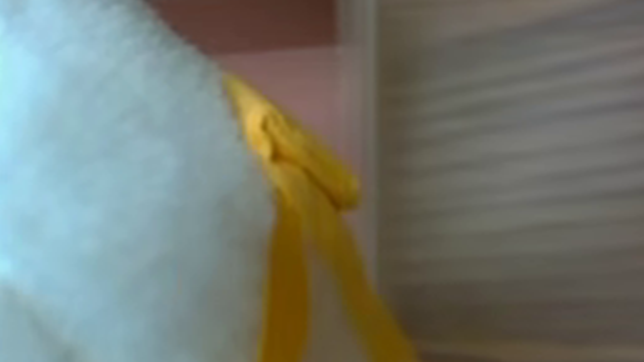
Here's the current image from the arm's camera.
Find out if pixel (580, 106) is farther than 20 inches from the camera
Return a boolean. false
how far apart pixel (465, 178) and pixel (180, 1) Looks like 4.7 inches.
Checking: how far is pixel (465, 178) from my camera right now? It's 12.0 inches away.
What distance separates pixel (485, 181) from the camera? Close to 12.0 inches.
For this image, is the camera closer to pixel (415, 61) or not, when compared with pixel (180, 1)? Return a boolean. false
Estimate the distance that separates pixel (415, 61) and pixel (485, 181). Approximately 2.0 inches.
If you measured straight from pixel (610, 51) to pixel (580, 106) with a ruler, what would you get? I get 0.8 inches.
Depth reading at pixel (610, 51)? Somewhere near 11.8 inches.
